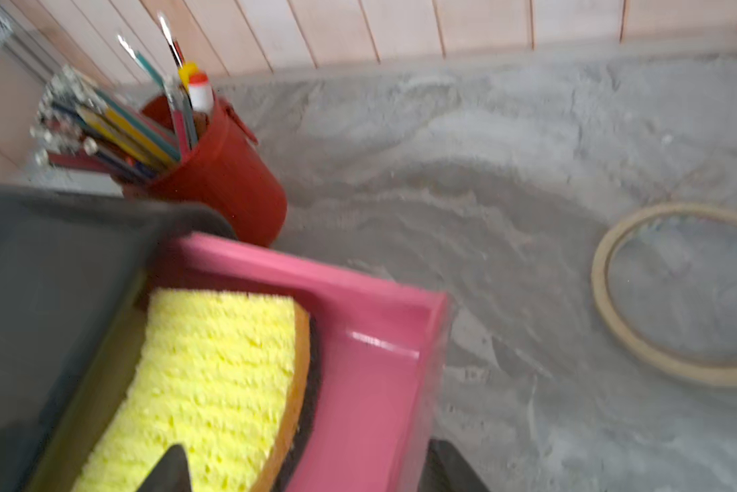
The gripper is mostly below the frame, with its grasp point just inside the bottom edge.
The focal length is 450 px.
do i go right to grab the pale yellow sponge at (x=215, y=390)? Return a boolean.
false
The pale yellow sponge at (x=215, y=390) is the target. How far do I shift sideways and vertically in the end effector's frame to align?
Move 1.4 in left and 1.3 in down.
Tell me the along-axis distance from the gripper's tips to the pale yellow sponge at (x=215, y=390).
That'd be 2.0 in.
